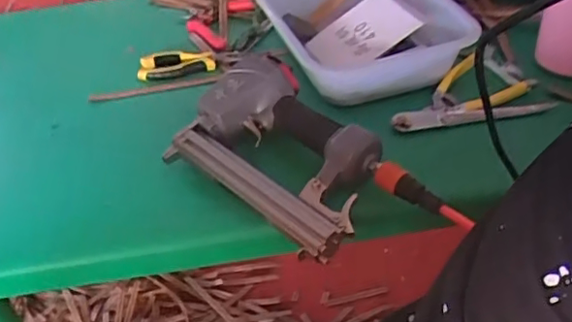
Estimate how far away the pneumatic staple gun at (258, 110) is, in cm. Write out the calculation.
Edge pixels: (187, 125), (354, 232)
Real span ≈ 17.5 cm
Span in pixels = √((354 - 187)² + (232 - 125)²) = 198 px
Focal length ≈ 600 px
Distance from the camera = focal length × real span / span in pixels = 600 × 17.5 / 198 = 53.0 cm
